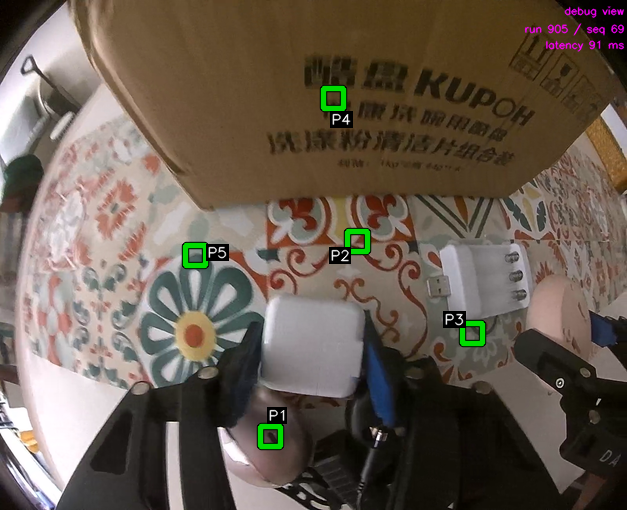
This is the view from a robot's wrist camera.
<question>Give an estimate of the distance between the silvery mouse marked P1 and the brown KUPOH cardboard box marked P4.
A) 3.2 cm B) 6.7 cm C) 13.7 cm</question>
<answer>C</answer>
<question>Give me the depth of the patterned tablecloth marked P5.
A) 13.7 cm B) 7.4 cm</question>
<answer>A</answer>
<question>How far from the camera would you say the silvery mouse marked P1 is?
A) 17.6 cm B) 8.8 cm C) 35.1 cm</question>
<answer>B</answer>
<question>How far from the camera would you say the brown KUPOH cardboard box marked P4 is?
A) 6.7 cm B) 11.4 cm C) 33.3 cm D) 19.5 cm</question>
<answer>A</answer>
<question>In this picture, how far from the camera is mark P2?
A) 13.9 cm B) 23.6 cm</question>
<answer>A</answer>
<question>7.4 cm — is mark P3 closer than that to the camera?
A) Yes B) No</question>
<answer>B</answer>
